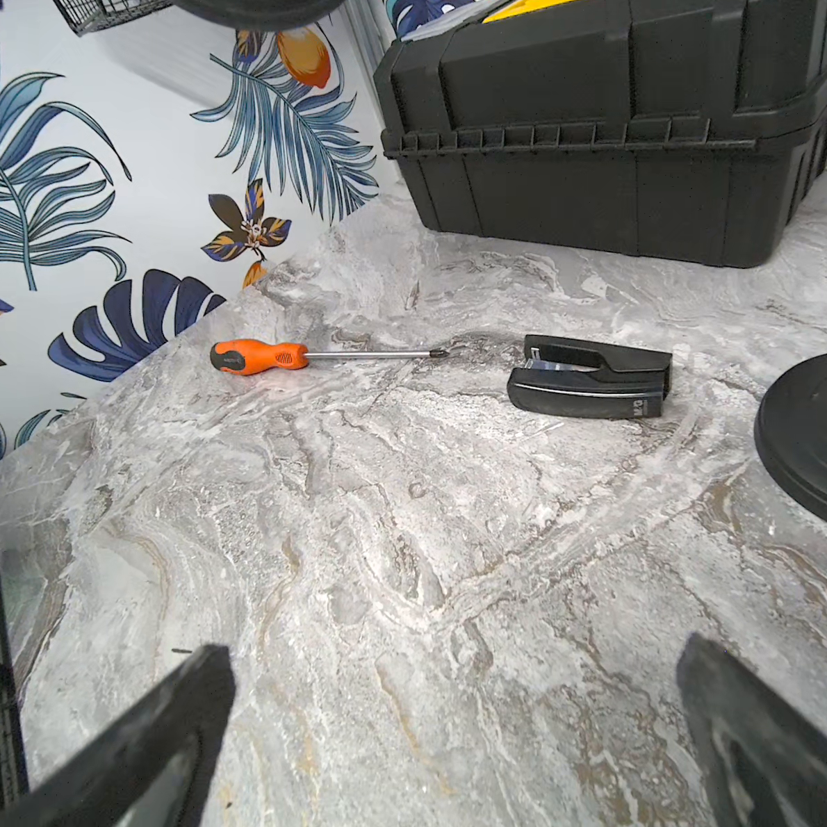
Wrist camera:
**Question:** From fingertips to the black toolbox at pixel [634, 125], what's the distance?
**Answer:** around 37.0 centimetres

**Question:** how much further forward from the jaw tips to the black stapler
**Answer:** around 21.7 centimetres

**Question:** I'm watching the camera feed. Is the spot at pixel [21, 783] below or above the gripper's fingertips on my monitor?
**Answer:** below

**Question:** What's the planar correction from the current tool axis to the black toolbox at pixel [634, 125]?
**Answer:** 12.3 centimetres to the right and 10.6 centimetres up

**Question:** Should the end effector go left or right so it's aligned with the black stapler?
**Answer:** right

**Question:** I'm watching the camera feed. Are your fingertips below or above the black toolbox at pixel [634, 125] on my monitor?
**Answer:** below

